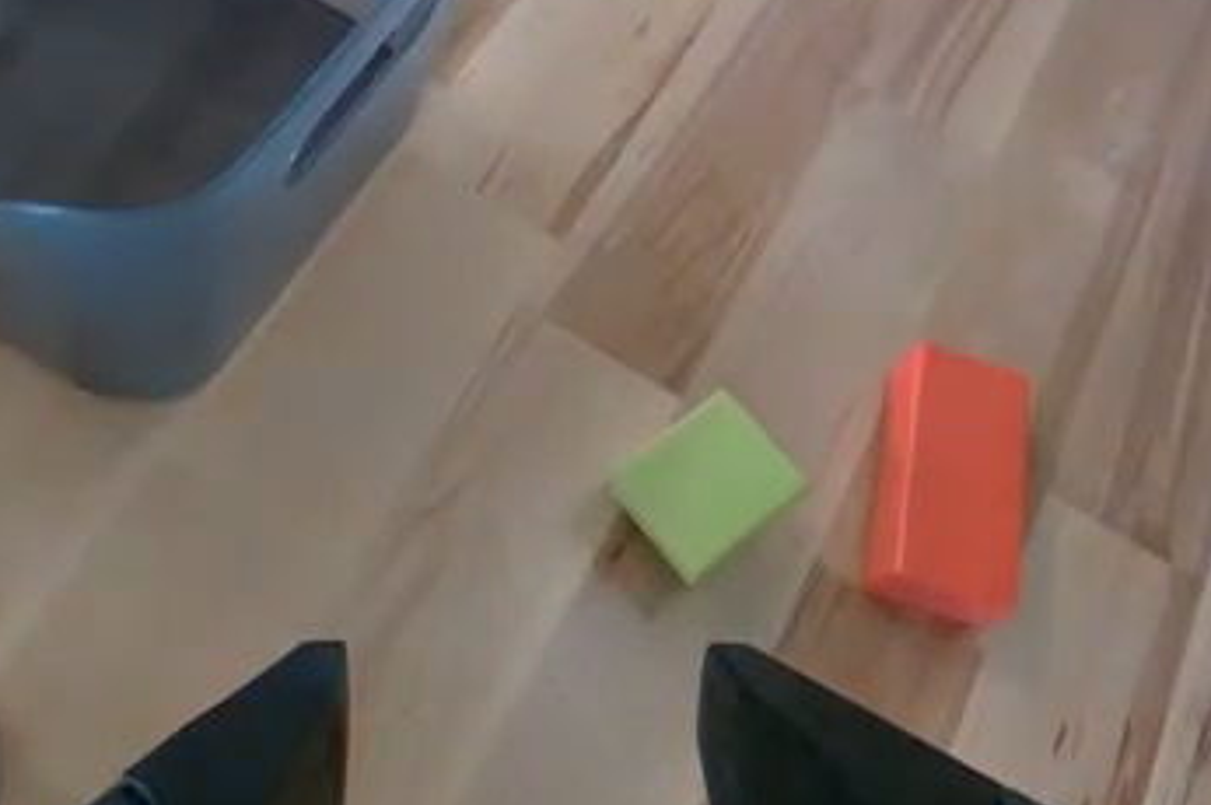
Q1. In a mirrored copy of this image, which would be further left, the green block @ [715, 477] or the red block @ [957, 425]?
A1. the red block

Q2. Seen from the camera, which direction should I sweep my arm to get from the red block @ [957, 425] over to the green block @ [715, 477]: right or left?
A2. left

